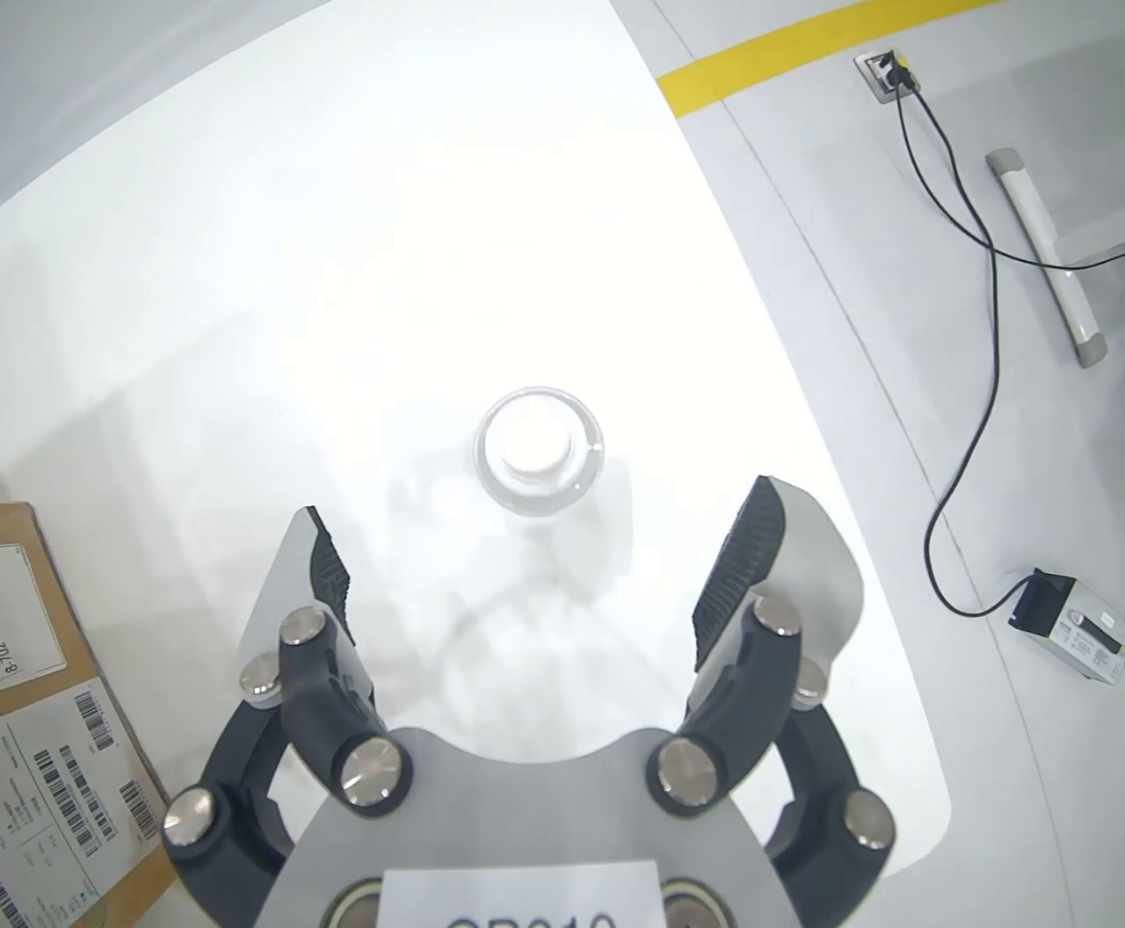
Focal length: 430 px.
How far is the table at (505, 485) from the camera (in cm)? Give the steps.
True size ≈ 41.2 cm
Opposite edges: (105, 667), (786, 358)
Apparent size = √((786 - 105)² + (667 - 358)²) = 748 px
Depth = focal length × true size / apparent size = 430 × 41.2 / 748 = 23.7 cm
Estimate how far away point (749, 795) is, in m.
0.220
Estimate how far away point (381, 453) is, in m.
0.222
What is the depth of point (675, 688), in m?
0.220
